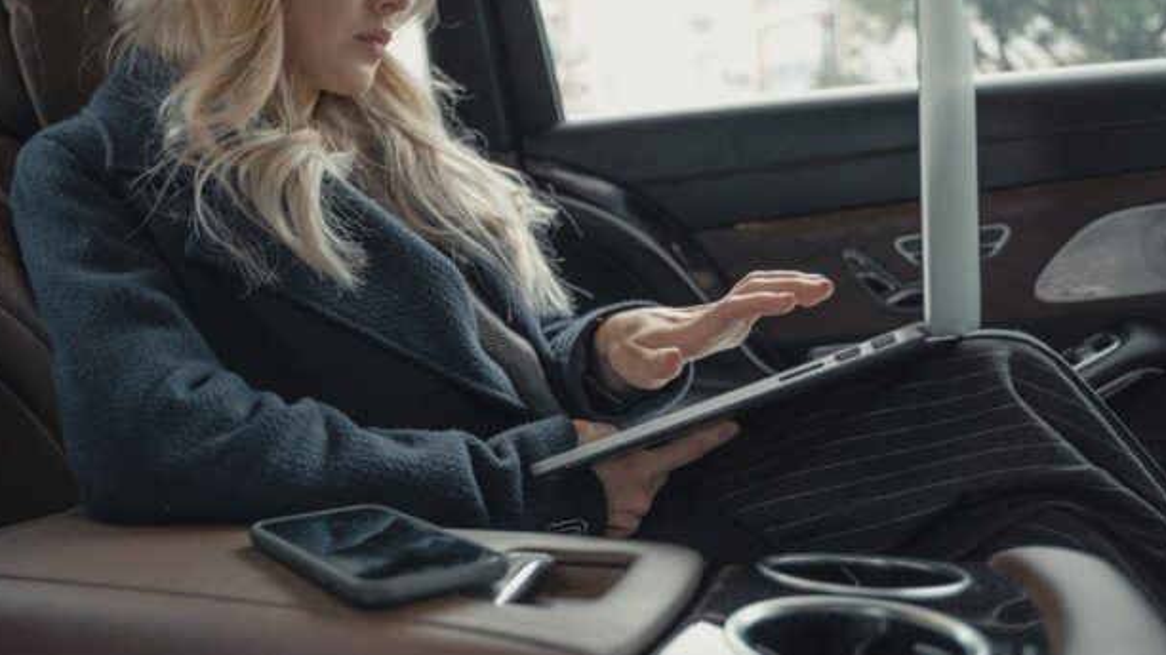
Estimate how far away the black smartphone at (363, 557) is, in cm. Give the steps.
Edges: (265, 556), (506, 556)
Physical span parallel to the image plane ≈ 13.8 cm
Apparent span = 506 − 265 = 241 px
Focal length ≈ 1440 px
Depth = focal length × physical span / apparent span = 1440 × 13.8 / 241 = 82.5 cm
